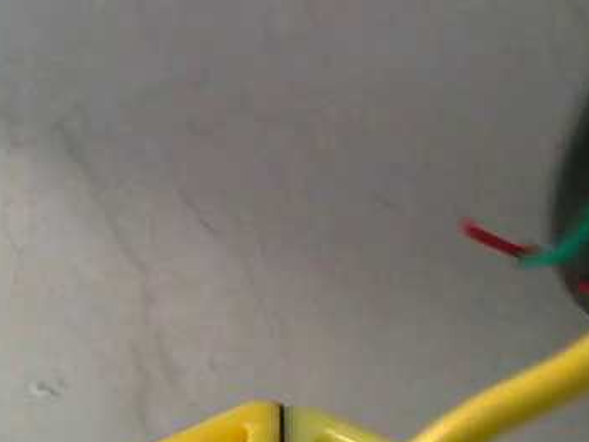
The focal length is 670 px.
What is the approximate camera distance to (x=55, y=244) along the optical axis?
0.235m

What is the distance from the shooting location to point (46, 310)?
0.232 meters

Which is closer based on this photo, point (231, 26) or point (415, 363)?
point (415, 363)

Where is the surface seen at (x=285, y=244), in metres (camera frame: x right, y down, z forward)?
(-0.003, 0.008, 0.229)

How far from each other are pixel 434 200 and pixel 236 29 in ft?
0.311

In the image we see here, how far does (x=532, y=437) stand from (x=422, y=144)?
0.101 m

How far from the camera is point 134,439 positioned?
0.223 metres

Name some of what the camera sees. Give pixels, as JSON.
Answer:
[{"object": "thin yellow cable", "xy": [554, 376]}]

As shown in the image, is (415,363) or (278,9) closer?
(415,363)

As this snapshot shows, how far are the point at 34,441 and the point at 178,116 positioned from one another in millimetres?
123

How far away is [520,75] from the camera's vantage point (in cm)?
23.1

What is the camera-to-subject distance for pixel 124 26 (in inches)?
9.66

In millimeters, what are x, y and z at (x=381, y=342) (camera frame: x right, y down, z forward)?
(29, 40, 222)

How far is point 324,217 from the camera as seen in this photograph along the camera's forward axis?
229 mm

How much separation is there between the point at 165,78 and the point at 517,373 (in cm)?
15.8

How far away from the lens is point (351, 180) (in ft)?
0.756

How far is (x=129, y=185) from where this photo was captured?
236 mm
